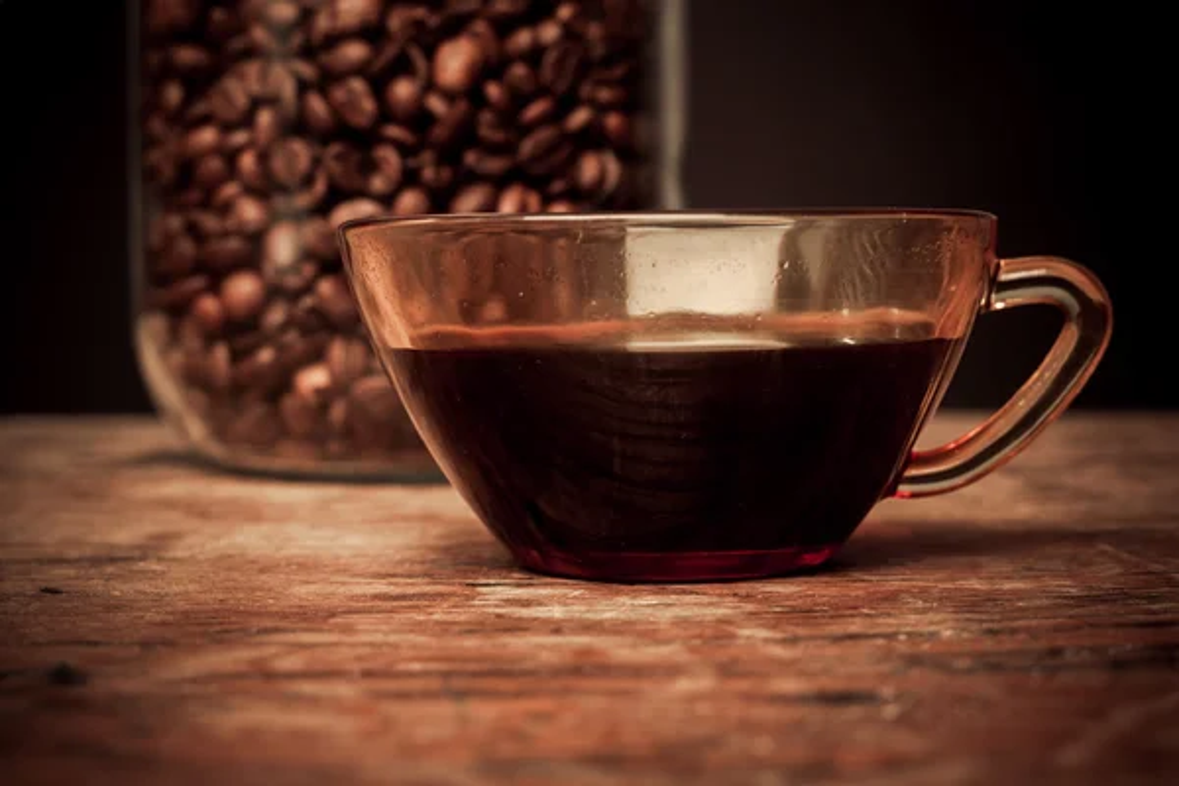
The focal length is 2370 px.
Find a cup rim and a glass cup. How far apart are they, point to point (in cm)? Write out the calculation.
Cup rim: pixel (663, 219), depth ≈ 34.5 cm
Glass cup: pixel (700, 370), depth ≈ 34.8 cm
Gap in the image plane ≈ 2.3 cm
Depth gap = 34.8 - 34.5 = 0.3 cm
Distance = √(gap in the image plane² + depth gap²) = √(2.3² + 0.3²) = 2.3 cm
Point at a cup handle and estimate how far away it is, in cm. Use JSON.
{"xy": [1036, 388], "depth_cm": 38.2}
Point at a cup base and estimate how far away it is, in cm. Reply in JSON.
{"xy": [676, 564], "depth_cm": 36.2}
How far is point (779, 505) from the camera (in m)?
0.36
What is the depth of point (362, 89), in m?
0.47
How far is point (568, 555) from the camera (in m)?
0.37
